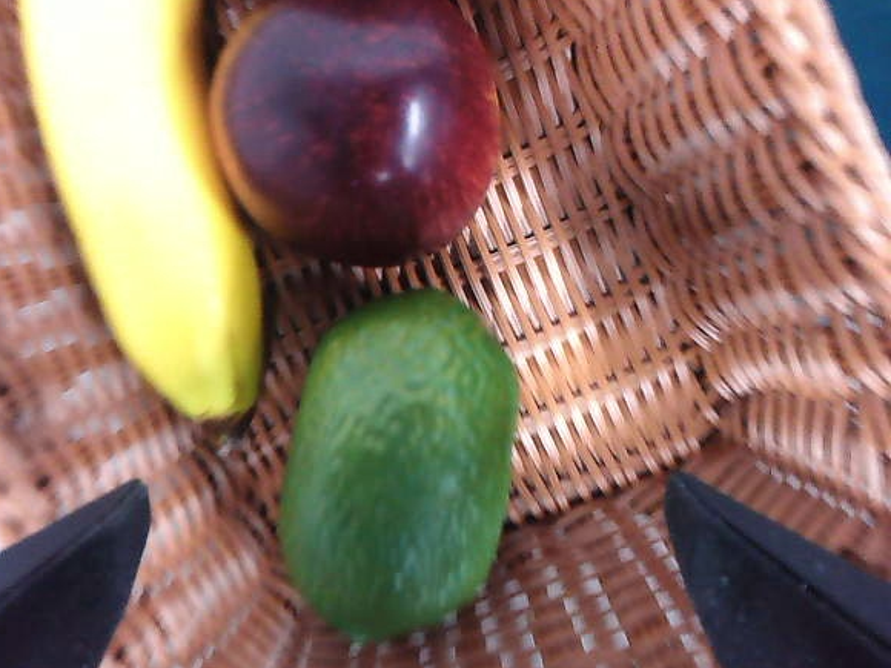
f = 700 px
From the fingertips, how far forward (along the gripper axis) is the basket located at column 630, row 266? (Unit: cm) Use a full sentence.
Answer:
The forward distance from the fingertips along the tool axis to the basket located at column 630, row 266 is 7.5 cm.
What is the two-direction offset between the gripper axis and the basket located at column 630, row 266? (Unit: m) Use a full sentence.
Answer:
To line the gripper up with the basket located at column 630, row 266 in its own frame, it should move 0.057 m right and 0.021 m up.
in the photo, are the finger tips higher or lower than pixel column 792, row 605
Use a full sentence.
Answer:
In the photo, the finger tips appear higher than pixel column 792, row 605.
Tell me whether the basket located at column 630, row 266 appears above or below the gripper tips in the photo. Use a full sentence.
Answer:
The basket located at column 630, row 266 appears above the gripper tips in the photo.
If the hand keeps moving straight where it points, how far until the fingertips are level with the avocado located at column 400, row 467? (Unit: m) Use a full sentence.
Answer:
The forward offset of the avocado located at column 400, row 467 from the gripper's fingertips along the tool axis is 0.017 m.
